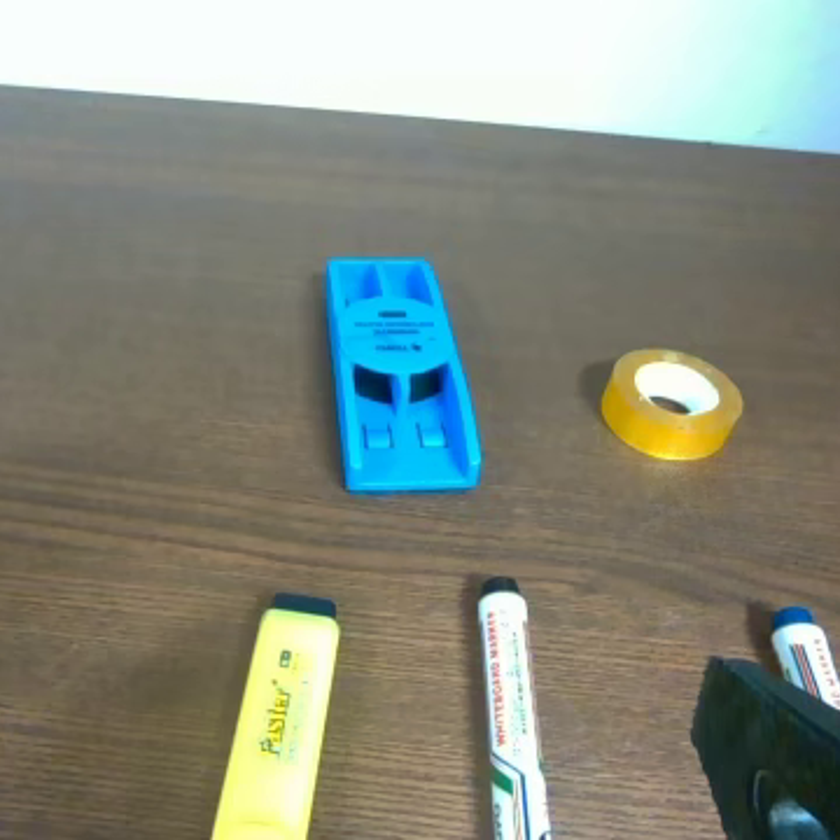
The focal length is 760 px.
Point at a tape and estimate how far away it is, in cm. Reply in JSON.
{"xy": [673, 404], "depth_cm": 33.8}
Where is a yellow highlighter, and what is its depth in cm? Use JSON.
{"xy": [274, 733], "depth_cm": 22.0}
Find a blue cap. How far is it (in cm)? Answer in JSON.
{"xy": [794, 617], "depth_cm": 25.7}
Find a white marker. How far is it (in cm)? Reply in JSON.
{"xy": [519, 785], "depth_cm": 21.2}
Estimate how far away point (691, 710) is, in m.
0.246
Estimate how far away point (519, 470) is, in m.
0.319
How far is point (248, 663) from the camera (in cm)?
24.9
